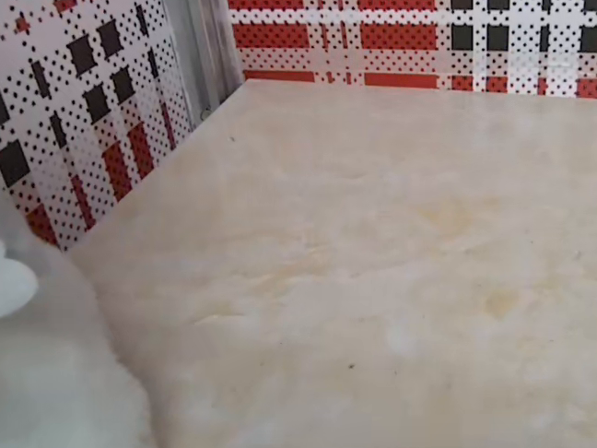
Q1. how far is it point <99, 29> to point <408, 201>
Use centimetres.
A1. 25.4

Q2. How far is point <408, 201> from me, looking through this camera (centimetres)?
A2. 37.9

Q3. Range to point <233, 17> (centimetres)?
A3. 56.3

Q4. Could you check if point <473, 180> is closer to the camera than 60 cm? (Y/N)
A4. Y.

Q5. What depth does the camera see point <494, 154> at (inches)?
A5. 16.1

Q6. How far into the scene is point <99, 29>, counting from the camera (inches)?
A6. 18.7

